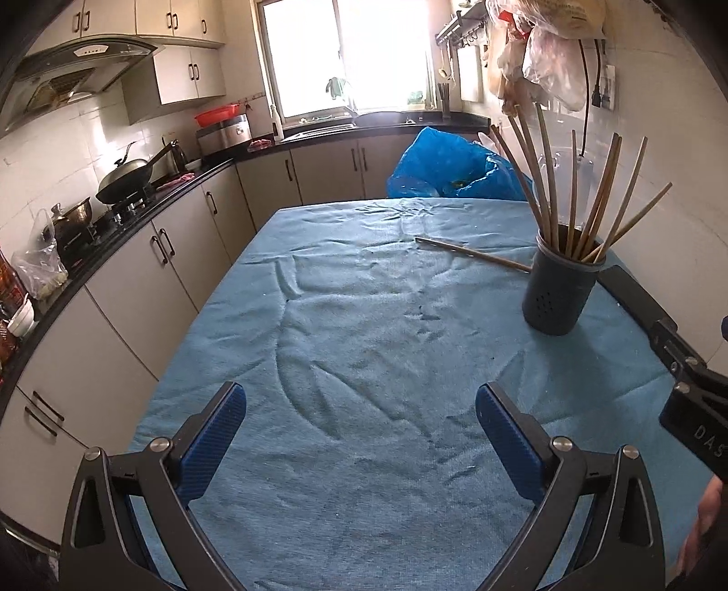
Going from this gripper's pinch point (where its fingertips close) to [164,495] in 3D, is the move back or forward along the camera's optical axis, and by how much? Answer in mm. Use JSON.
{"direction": "back", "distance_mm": 87}

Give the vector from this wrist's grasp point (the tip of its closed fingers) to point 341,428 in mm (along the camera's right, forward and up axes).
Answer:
(-16, 89, -71)

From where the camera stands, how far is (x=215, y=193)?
1.226 meters

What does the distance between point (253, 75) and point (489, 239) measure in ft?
6.804

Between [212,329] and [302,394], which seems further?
[212,329]

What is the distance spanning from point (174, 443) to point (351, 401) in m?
0.186

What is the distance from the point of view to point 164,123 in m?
1.226

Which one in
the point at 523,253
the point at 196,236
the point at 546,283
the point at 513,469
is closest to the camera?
the point at 513,469

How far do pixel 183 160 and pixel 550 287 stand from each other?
1.936m

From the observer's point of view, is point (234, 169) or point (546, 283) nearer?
point (546, 283)

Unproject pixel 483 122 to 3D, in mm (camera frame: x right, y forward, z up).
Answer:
(661, 1175, 986)

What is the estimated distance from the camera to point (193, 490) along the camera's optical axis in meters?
0.060

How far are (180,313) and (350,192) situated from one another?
3.544 ft

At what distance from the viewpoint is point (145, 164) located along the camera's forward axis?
2.796ft

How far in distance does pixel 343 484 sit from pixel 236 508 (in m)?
0.093

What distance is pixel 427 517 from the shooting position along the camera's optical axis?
15.4 centimetres

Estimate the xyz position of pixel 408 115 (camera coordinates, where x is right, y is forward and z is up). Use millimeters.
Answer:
(322, 1583, 1298)

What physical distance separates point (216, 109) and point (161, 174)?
57.0 cm

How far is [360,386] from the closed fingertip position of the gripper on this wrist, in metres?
0.128

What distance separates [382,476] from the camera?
18.4 centimetres

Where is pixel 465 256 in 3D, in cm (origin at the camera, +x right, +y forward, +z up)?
(15.4, 39.0, 7.0)

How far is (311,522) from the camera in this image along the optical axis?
6.20 inches

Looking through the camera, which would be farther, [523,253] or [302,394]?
[523,253]

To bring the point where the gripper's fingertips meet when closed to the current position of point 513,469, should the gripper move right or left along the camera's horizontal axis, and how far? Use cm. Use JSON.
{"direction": "right", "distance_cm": 5.2}

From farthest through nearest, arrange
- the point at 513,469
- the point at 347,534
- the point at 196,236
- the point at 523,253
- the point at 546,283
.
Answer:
the point at 196,236, the point at 523,253, the point at 546,283, the point at 347,534, the point at 513,469

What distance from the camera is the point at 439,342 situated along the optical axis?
279mm

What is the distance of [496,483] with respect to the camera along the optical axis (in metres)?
0.163
